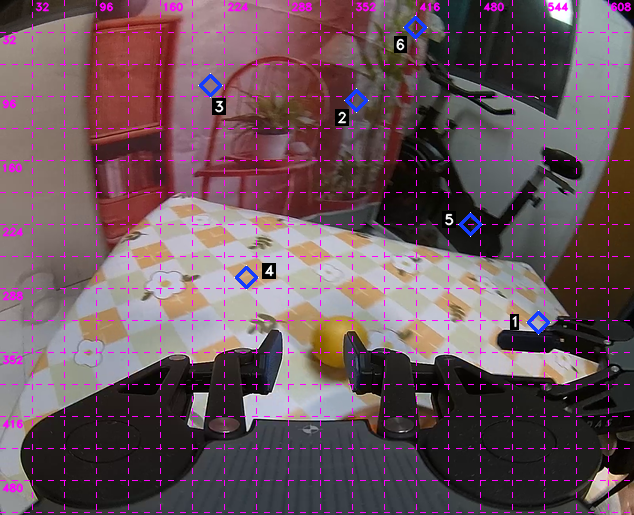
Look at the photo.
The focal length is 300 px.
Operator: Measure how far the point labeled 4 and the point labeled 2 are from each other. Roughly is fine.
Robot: 35 in.
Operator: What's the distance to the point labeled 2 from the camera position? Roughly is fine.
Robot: 38 in.
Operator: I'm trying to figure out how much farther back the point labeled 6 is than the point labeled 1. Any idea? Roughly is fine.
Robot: 18 in.
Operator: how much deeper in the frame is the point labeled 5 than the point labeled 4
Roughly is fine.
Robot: 30 in.
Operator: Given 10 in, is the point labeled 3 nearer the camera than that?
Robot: Nope.
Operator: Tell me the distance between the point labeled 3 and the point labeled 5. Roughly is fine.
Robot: 45 in.
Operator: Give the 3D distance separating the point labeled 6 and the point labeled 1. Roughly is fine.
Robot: 47 in.
